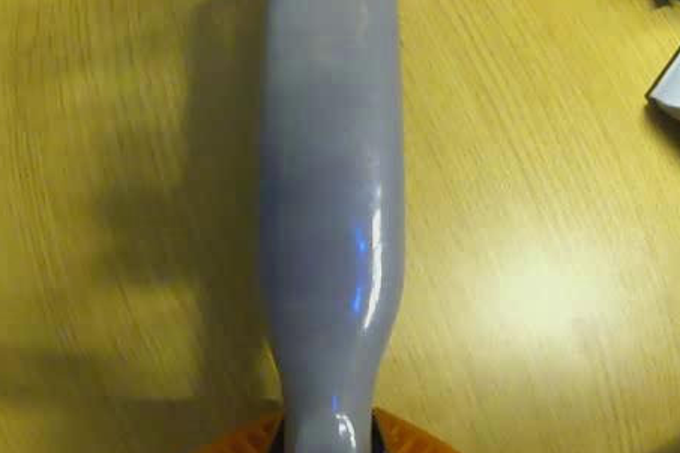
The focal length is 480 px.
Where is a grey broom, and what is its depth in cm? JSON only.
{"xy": [333, 131], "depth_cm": 9.5}
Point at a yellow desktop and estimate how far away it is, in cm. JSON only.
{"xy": [2, 146], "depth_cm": 15.8}
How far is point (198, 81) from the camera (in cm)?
16.7
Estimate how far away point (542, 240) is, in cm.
17.3
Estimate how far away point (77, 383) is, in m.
0.151
